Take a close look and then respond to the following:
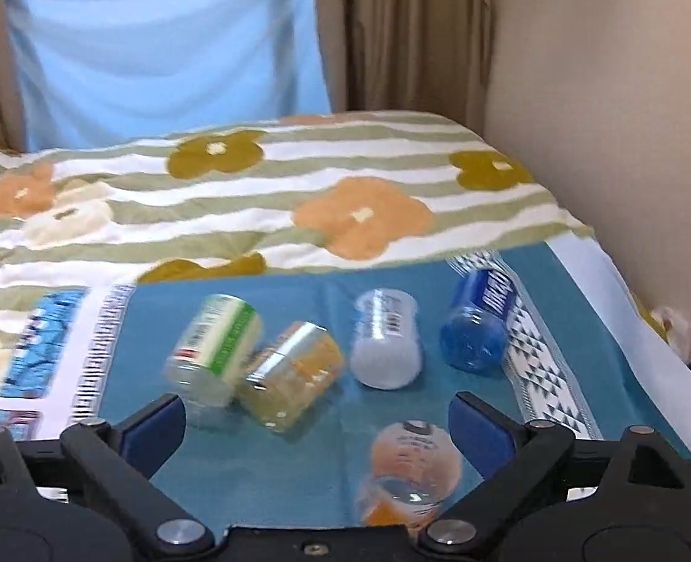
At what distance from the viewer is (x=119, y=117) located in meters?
1.440

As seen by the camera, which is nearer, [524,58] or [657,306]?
[657,306]

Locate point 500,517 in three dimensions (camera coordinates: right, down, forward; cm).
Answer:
(2.5, 3.7, 6.3)

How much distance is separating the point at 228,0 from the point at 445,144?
2.873 ft

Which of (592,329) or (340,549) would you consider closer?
(340,549)

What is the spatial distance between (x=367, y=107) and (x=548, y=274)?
1.187 metres

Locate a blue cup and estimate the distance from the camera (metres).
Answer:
(477,327), 0.392 metres

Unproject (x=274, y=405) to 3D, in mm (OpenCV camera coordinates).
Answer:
(-54, 95, 338)

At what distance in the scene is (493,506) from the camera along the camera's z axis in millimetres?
67

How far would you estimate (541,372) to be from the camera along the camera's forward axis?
0.415 m

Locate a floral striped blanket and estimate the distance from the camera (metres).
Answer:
[216, 194], 1.005 metres

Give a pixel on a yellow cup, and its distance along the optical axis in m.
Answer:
[292, 379], 0.346 m

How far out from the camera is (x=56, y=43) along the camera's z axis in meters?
1.205

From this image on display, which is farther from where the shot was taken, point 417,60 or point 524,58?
point 417,60

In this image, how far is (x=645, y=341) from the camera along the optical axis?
0.373 m

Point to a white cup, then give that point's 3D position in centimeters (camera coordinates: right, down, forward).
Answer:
(383,339), at (3.1, 4.7, 37.2)

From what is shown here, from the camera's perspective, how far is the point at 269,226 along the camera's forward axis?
3.038ft

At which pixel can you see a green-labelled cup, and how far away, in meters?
(216, 351), 0.361 meters

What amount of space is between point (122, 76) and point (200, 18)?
0.339 m

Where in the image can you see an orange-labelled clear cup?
(409, 474)

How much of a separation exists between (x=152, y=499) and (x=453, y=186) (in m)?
1.049

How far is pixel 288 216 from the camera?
37.47 inches

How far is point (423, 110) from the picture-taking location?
1.548 m
